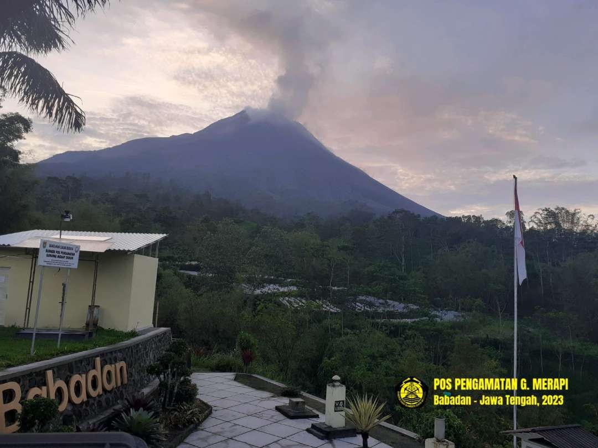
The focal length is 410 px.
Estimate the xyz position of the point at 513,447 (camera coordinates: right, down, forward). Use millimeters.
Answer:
(6586, 6858, 12727)

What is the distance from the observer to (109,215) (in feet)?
136

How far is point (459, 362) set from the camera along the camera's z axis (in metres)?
23.0

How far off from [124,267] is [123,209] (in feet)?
137

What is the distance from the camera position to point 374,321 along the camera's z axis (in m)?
32.1

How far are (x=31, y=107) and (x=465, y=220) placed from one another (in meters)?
66.5

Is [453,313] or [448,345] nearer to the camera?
[448,345]

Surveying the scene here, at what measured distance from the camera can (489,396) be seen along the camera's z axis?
716 inches

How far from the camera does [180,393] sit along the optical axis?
8.77m

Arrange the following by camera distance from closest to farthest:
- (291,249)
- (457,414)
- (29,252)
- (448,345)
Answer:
(29,252)
(457,414)
(448,345)
(291,249)

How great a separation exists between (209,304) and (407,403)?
13.8 m

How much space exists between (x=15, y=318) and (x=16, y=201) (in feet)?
45.7

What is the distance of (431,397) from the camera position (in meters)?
18.8

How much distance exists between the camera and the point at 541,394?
29.5 m

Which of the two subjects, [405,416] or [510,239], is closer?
[405,416]

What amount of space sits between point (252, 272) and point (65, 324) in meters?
20.1

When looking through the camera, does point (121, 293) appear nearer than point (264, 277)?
Yes

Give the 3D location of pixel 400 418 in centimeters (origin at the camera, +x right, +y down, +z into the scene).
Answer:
(475, 910, 1939)

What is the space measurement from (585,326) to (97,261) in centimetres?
4309

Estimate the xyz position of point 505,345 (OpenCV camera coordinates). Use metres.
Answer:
(17.99, 10.57, 36.06)

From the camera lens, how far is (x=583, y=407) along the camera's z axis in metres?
29.6

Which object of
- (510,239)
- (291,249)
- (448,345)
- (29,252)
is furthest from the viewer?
(510,239)

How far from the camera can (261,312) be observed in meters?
23.9
